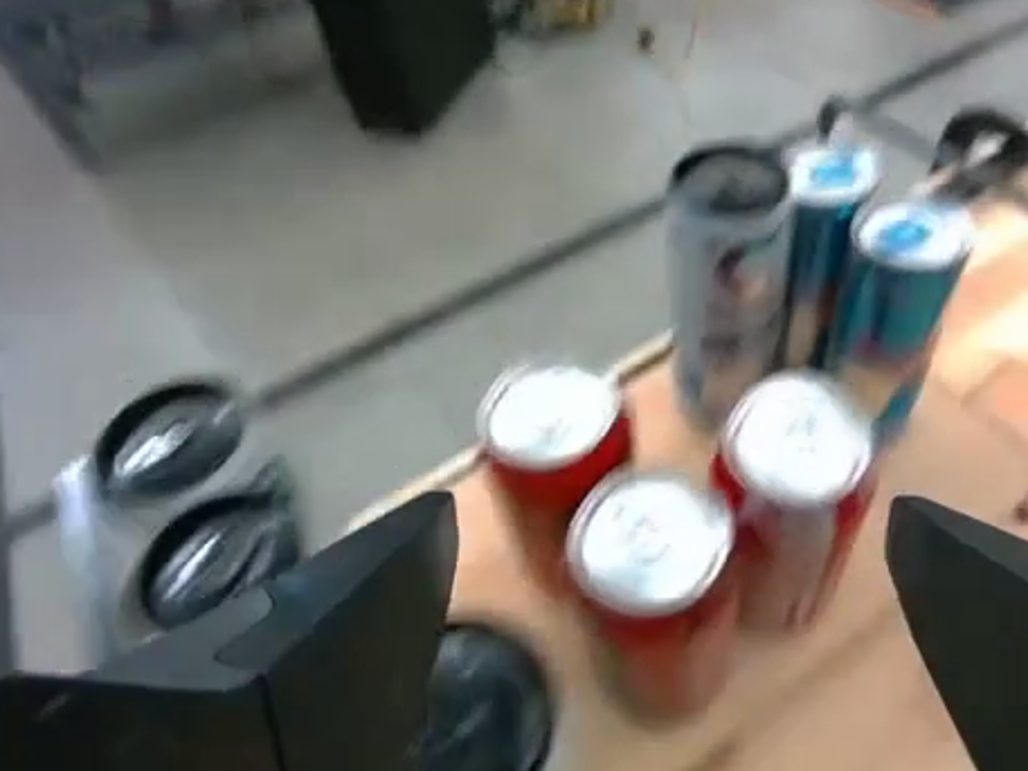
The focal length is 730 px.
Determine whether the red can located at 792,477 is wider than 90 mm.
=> nope
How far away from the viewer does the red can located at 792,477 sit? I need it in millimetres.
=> 258 mm.
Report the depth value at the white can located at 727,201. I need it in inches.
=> The white can located at 727,201 sits about 12.3 in away.
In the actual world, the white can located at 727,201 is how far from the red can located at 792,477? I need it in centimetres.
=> Straight line: 12.7 cm.
